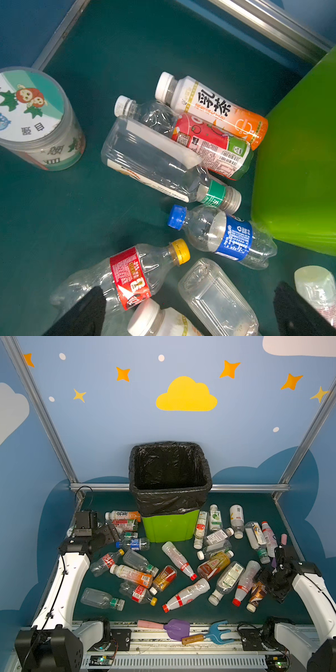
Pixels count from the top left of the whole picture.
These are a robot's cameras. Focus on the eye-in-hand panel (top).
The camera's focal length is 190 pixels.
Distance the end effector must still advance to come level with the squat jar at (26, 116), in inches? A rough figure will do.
5 inches or so.

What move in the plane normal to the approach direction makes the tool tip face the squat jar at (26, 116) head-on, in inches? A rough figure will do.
That's 6 inches left and 2 inches up.

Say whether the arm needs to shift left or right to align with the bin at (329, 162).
I'd say right.

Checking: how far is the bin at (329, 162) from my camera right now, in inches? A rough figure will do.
Close to 8 inches.

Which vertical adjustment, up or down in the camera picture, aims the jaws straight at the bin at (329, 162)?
Should be up.

